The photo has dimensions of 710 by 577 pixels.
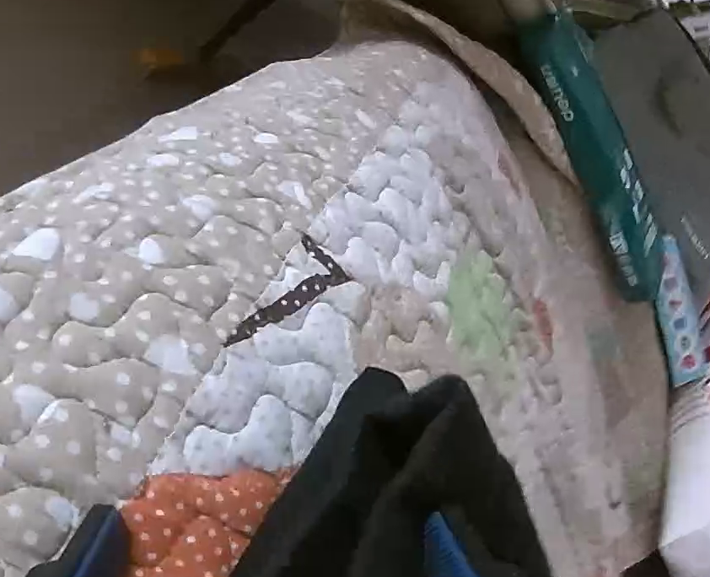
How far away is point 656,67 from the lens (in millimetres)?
670

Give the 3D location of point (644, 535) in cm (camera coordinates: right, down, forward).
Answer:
(47.1, 35.4, 65.4)

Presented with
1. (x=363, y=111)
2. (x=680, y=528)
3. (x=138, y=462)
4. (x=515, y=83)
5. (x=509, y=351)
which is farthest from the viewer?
(x=680, y=528)

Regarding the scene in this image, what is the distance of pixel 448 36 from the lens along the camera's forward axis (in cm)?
40.8

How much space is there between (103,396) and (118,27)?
63.2 centimetres

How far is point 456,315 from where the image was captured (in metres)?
0.26

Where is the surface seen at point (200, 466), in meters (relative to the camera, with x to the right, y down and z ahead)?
(-0.041, 0.047, 0.128)

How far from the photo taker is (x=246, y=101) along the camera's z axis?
24.7 centimetres

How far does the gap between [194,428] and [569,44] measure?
53.1cm

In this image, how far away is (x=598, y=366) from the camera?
593mm

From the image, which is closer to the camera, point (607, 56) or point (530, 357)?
point (530, 357)

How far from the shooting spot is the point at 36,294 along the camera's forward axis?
5.02 inches

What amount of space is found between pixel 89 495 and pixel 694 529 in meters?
0.75

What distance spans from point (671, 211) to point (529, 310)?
0.48 meters

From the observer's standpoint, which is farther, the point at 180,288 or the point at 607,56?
the point at 607,56

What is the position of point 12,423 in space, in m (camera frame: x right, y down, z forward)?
(-0.083, 0.030, 0.102)

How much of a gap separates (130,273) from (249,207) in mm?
56

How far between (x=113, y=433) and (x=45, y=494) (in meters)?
0.02

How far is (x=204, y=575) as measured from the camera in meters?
0.11

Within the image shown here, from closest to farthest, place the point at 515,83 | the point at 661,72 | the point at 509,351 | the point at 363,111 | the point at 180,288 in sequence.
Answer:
the point at 180,288 → the point at 363,111 → the point at 509,351 → the point at 515,83 → the point at 661,72

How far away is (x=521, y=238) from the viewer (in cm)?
39.3

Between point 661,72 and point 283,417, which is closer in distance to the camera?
point 283,417

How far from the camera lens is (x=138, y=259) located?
15.1cm
